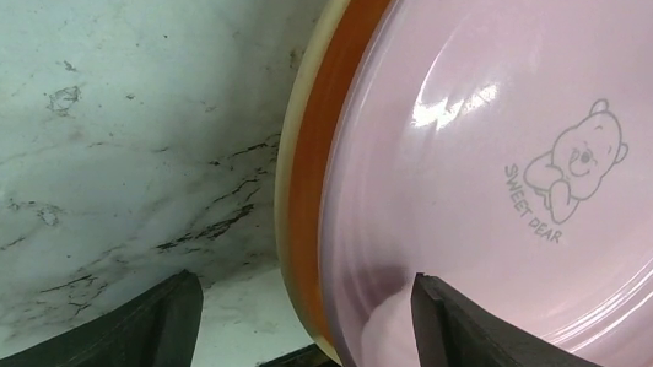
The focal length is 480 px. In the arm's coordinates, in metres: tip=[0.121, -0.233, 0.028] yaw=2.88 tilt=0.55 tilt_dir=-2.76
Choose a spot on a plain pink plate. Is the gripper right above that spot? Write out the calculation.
Plain pink plate: at (523, 158)
Going straight down, the gripper lands at: (305, 286)
Offset right in the image ≈ 0.069 m
Offset up in the image ≈ 0.034 m
Image right, in the arm's axes = (cos(yaw), sin(yaw)) = (cos(2.88), sin(2.88)) = (-0.966, 0.259)
Image up, in the arm's axes = (-sin(yaw), cos(yaw)) = (-0.259, -0.966)
Move = offset right · image right + offset up · image up = 0.069 · (-0.966, 0.259) + 0.034 · (-0.259, -0.966) = (-0.075, -0.015) m
Target = tip + move = (0.121, -0.233) + (-0.075, -0.015) = (0.046, -0.248) m
Distance to move = √((-0.075)² + (-0.015)²) = 0.076 m
Lined up (within 0.02 m)? 0.076 ≥ 0.02, so no
